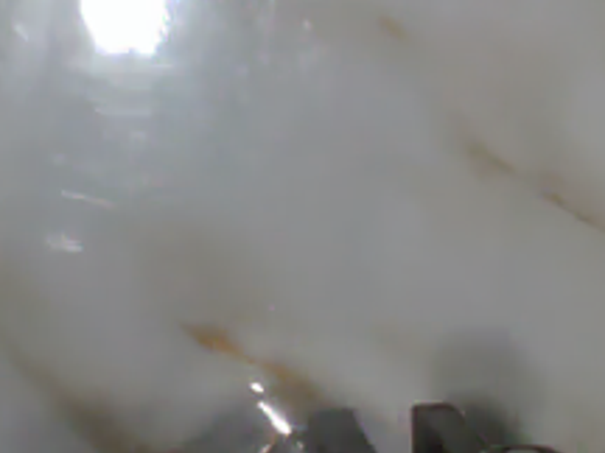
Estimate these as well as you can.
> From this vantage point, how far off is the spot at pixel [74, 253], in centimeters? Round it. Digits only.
35
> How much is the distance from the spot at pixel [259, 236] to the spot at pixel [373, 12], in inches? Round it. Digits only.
3
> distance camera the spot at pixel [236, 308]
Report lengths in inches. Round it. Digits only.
14
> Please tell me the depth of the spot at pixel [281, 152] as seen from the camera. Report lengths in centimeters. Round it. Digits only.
36
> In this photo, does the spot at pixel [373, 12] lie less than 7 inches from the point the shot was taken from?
no
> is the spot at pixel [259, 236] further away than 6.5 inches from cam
yes
